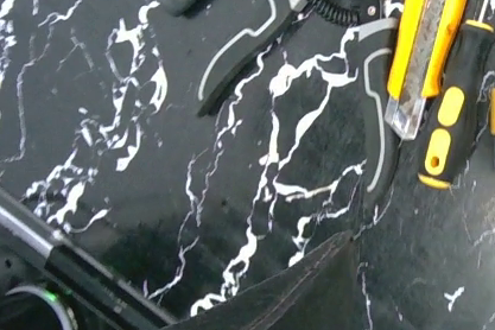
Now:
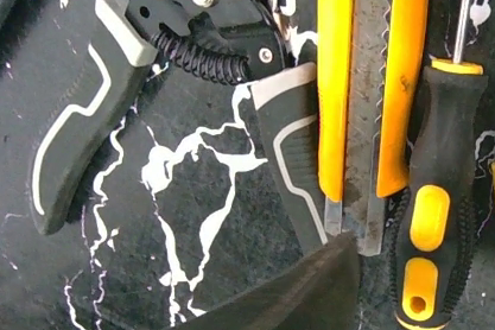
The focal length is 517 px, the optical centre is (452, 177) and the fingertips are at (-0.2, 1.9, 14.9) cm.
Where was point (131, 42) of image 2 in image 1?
out of view
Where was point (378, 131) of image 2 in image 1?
[429, 57]
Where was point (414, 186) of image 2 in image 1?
[445, 90]
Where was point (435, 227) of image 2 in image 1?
[453, 111]
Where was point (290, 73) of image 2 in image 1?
[383, 20]
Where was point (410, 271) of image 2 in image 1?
[434, 138]
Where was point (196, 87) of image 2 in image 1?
[322, 29]
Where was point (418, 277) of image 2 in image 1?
[438, 142]
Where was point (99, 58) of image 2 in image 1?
[273, 2]
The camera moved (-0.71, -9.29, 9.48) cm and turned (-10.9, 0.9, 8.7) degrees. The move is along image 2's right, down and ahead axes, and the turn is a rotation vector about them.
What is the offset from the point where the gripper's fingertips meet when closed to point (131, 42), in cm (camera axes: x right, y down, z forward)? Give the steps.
In image 1: out of view, so can't triangulate
Depth by eye ~ 15.9 cm
Right of the camera = (x - centre x) * depth / focal length = (131 - 452) * 15.9 / 517 = -9.9 cm
Down from the camera = (y - centre y) * depth / focal length = (42 - 177) * 15.9 / 517 = -4.2 cm
From the fingertips = (right, down, depth) - fingertips = (-9.9, -4.2, 15.9) - (-0.2, 1.9, 14.9) = (-9.7, -6.1, 1.0) cm
Would the fingertips close on that exact spot? no
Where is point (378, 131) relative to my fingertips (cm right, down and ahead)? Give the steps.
In image 1: (429, 57)
Lens distortion: small
Corrected for the turn = (429, 57) rotated by (10.9, -0.9, -8.7) degrees = (392, -47)
Disparity in y = -47 - 131 = -178 px
Pixels from centre = -47 - 177 = -224 px
Depth = (focal length * move down - pixels from centre * move ahead) / disparity = (517 * (-9.29) - (-224) * 9.48) / (-178) = (-4802.93 - (-2123.52)) / (-178) = -2679.41 / (-178) = 15.1 cm
Right of the camera = (x - centre x) * depth / focal length = (378 - 452) * 15.1 / 517 = -2.2 cm
Down from the camera = (y - centre y) * depth / focal length = (131 - 177) * 15.1 / 517 = -1.3 cm
From the fingertips = (right, down, depth) - fingertips = (-2.2, -1.3, 15.1) - (-0.2, 1.9, 14.9) = (-2.0, -3.2, 0.2) cm
Would the fingertips close on that exact spot? no
